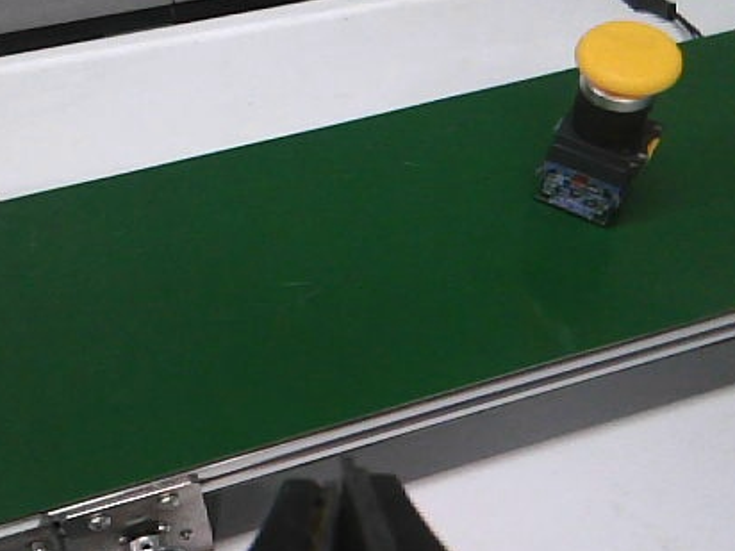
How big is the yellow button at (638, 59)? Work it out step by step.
True size: about 3.5 cm
Opposite edges: (577, 59), (680, 59)
Size in pixels = 680 - 577 = 103 px
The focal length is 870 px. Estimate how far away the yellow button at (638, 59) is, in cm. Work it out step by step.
Depth = focal length * true size / size in pixels = 870 * 3.5 / 103 = 29.6 cm
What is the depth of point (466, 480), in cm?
38.1
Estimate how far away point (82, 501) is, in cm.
30.3
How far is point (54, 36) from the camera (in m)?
0.539
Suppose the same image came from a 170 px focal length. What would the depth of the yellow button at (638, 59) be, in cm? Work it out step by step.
Depth = focal length * true size / size in pixels = 170 * 3.5 / 103 = 5.8 cm
